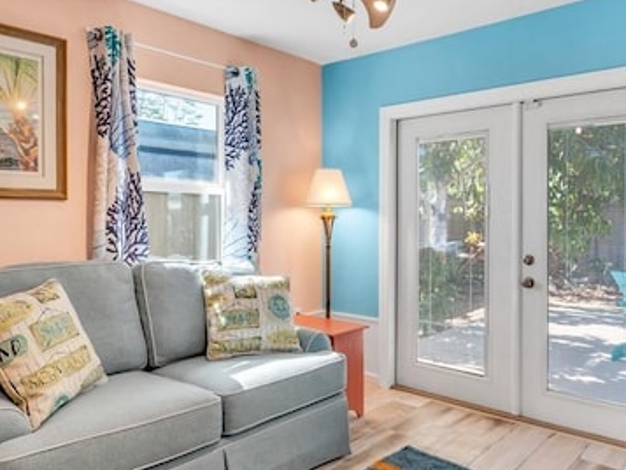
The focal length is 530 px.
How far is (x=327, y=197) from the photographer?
3.58 m

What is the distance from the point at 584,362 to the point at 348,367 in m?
1.36

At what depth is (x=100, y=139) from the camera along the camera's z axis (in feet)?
9.11

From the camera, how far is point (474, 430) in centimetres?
308

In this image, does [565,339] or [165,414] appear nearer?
[165,414]

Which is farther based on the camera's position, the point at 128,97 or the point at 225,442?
the point at 128,97

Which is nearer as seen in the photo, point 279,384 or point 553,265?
point 279,384

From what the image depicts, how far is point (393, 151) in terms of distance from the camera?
12.4 ft

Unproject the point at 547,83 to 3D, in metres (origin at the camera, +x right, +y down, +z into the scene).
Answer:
(1.35, -0.87, 2.98)

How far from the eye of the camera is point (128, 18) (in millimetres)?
2959

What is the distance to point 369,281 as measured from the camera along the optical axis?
3.94 m

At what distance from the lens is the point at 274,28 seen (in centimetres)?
336

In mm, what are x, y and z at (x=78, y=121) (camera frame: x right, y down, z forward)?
(-1233, -597, 2770)

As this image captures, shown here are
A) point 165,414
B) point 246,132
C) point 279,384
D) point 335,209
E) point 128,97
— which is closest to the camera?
point 165,414

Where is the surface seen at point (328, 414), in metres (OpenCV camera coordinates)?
(0.08, 0.88, 2.60)

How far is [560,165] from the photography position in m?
3.03

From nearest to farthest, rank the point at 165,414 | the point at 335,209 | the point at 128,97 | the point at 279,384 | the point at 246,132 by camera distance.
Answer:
1. the point at 165,414
2. the point at 279,384
3. the point at 128,97
4. the point at 246,132
5. the point at 335,209

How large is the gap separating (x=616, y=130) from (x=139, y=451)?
279 cm

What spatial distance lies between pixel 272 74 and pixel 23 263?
2.11 meters

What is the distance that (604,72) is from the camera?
2.78 m

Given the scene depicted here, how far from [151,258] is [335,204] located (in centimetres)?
126

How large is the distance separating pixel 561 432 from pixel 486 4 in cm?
249

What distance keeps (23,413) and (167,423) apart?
0.48 m
